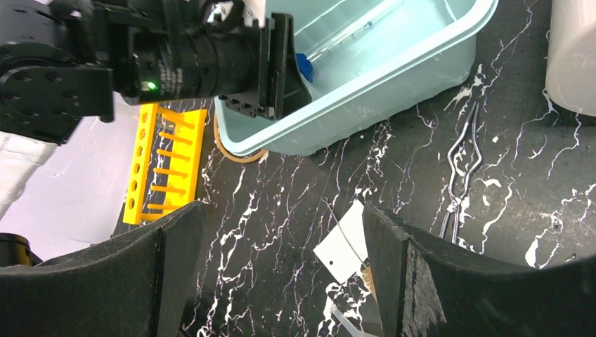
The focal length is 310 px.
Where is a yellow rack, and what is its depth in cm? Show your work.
Location: (178, 189)
Edges: (132, 161), (197, 171)
Apparent span = √((197 - 132)² + (171 - 161)²) = 66 px
Actual span ≈ 11.5 cm
Distance from the camera = focal length · actual span / apparent span = 310 · 11.5 / 66 = 54.0 cm
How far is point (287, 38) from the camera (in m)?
0.282
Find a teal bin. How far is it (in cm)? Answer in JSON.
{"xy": [388, 48], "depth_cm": 41.2}
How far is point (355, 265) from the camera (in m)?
0.390
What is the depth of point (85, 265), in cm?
7.0
